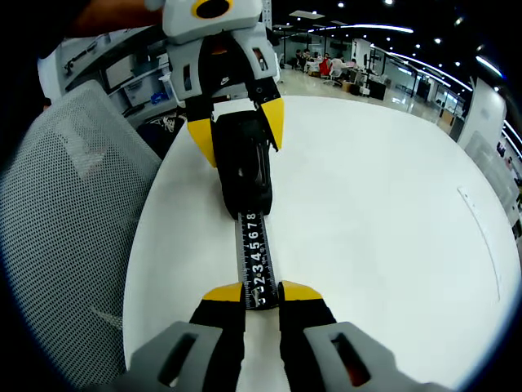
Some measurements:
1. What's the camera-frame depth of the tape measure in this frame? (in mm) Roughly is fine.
114
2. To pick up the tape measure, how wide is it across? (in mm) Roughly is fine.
23
